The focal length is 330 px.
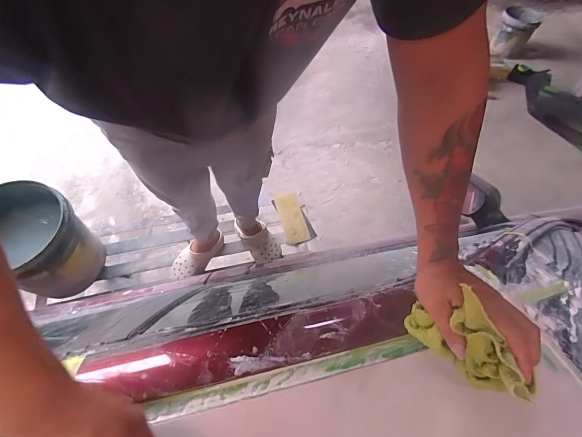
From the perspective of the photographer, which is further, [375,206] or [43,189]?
[375,206]

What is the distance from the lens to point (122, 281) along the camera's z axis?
202.9cm

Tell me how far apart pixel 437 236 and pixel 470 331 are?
108 mm

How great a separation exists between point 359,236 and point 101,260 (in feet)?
4.786

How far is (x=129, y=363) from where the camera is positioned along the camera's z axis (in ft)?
1.165

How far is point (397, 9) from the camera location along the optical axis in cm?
25.9

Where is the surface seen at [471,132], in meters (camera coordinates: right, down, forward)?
(0.182, -0.086, 0.331)

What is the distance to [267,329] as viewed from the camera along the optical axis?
1.266 ft

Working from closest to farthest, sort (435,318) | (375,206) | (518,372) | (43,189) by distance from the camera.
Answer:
(518,372) < (435,318) < (43,189) < (375,206)

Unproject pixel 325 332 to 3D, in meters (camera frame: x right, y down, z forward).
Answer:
(0.040, 0.134, 0.384)

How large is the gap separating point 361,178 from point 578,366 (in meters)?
2.027

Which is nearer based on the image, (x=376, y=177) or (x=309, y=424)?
(x=309, y=424)

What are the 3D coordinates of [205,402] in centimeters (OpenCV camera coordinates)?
(-8.7, 18.8, 33.4)

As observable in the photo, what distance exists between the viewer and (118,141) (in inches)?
24.55

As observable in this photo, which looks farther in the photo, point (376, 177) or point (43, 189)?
point (376, 177)

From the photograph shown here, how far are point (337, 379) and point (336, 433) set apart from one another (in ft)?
0.165

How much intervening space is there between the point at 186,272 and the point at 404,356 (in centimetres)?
95.9

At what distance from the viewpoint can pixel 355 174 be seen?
2.388m

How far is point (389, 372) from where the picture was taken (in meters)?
0.367

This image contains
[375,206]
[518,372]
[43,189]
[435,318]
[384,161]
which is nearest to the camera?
[518,372]

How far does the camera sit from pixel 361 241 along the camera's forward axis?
2.123 meters

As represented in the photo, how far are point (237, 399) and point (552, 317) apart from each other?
0.473 meters

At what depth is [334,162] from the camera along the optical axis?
2.458 m
